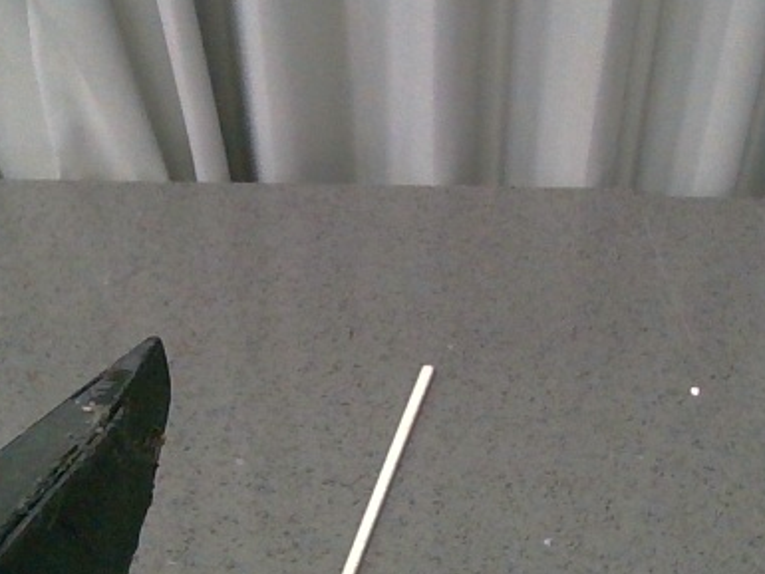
Input: Fingertips to the chopstick near [374, 507], what's the distance?
Output: 13.4 inches
